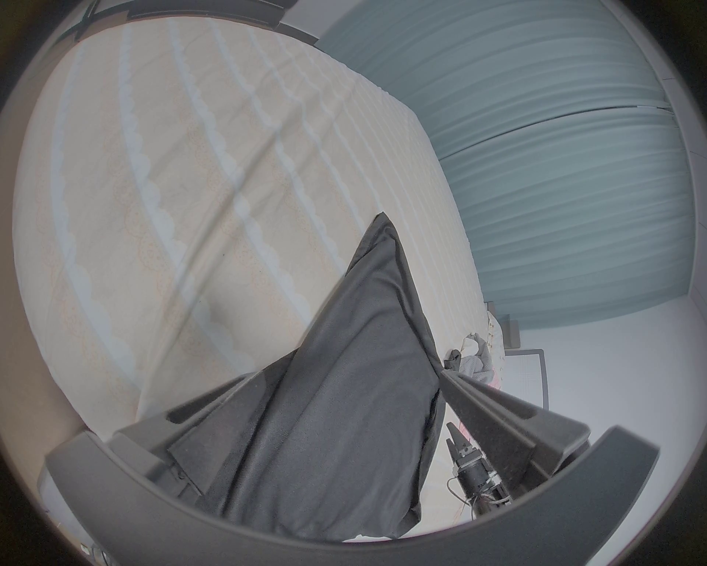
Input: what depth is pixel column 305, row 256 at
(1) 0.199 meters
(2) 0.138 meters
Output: (1) 0.199 meters
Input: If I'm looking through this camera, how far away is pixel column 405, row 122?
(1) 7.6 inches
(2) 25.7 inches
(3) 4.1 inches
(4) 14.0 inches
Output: (2) 25.7 inches
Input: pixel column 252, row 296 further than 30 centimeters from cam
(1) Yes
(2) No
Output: (2) No
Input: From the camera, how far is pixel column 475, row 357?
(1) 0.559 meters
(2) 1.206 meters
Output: (1) 0.559 meters
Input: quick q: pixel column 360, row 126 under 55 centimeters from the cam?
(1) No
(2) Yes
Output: (2) Yes
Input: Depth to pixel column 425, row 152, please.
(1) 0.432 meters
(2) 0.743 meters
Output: (2) 0.743 meters
